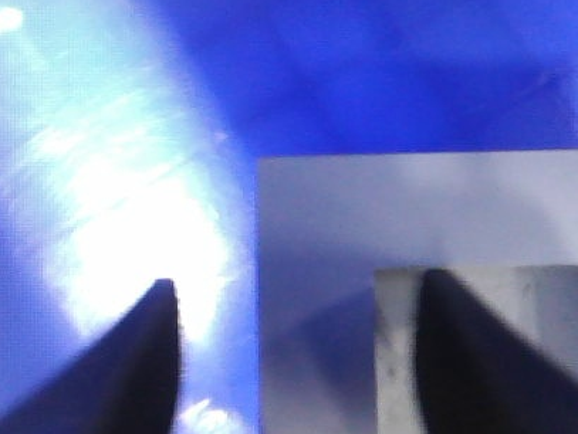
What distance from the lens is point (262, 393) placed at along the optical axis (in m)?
0.13

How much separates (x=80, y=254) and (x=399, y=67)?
4.33 inches

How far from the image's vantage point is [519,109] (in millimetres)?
206

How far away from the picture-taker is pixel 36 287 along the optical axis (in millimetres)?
207

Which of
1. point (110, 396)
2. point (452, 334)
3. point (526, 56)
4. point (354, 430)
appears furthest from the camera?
point (526, 56)

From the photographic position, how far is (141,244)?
209mm

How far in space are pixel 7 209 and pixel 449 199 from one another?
13.8 centimetres

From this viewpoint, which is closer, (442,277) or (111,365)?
(111,365)

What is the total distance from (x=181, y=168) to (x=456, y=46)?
92 mm

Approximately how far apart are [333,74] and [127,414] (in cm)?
14.3

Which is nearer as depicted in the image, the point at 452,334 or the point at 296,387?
the point at 452,334

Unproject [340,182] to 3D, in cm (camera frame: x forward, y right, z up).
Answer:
(12.9, 0.9, 0.6)

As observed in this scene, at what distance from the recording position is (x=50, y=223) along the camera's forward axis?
20.9cm

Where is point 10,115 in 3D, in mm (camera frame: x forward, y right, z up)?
(211, -83, 31)

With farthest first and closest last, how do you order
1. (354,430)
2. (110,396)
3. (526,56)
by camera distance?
(526,56)
(354,430)
(110,396)

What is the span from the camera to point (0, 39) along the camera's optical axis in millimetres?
212

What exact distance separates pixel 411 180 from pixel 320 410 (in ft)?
0.14

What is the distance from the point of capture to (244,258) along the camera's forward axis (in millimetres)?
208

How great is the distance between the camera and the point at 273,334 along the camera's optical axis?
0.420 ft

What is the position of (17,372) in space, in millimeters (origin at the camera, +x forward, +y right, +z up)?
(207, -77, -44)

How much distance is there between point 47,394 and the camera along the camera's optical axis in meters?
0.08

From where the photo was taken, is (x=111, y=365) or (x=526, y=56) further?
(x=526, y=56)
